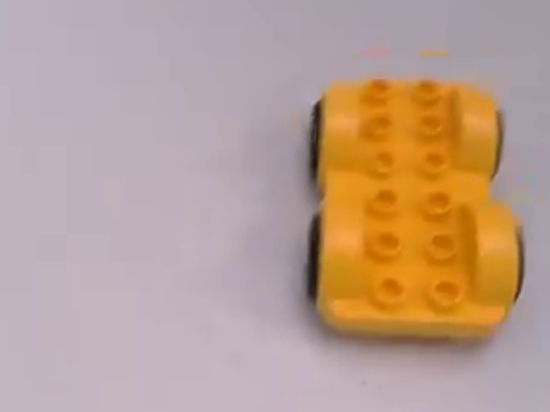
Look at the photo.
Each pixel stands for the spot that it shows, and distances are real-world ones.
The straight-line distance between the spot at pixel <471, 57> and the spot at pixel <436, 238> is one hundred nine millimetres.
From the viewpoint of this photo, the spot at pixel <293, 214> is two hundred fifty-three millimetres away.
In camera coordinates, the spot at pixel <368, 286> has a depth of two hundred ten millimetres.
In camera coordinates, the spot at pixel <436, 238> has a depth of two hundred nineteen millimetres.
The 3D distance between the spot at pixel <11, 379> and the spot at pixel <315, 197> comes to one hundred nineteen millimetres.
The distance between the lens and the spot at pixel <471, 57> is two hundred ninety-nine millimetres.
